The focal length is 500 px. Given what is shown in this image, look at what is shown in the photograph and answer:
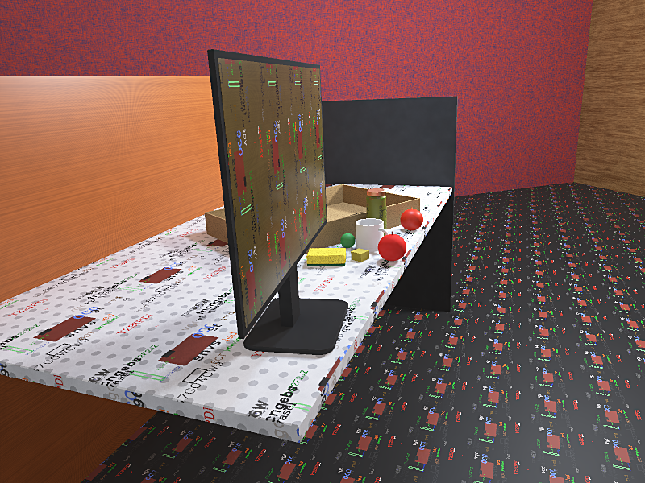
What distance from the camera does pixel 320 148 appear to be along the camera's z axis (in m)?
1.130

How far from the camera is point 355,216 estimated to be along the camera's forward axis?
4.929ft

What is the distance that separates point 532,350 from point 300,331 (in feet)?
4.635

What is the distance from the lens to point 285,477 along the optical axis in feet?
4.632

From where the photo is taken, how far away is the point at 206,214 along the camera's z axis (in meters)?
1.614

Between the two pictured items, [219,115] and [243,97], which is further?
[243,97]

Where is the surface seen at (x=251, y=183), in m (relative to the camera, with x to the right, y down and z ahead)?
(-0.099, -0.081, 0.686)

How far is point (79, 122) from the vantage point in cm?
134.5

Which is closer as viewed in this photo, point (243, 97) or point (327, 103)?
point (243, 97)

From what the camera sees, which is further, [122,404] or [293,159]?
[122,404]

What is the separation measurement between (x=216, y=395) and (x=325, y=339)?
0.740 feet

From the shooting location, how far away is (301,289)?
3.810 feet

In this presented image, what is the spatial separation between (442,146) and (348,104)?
463mm

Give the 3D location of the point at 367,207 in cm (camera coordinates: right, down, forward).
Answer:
(13.5, -10.3, 149.7)

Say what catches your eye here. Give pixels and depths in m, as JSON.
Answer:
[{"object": "block", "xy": [359, 254], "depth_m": 1.316}, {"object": "monitor", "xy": [272, 197], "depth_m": 0.785}, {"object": "sponge", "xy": [326, 257], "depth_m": 1.294}]

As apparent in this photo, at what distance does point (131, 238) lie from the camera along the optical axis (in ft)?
5.106

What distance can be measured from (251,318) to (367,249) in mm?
742

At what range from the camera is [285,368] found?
0.838m
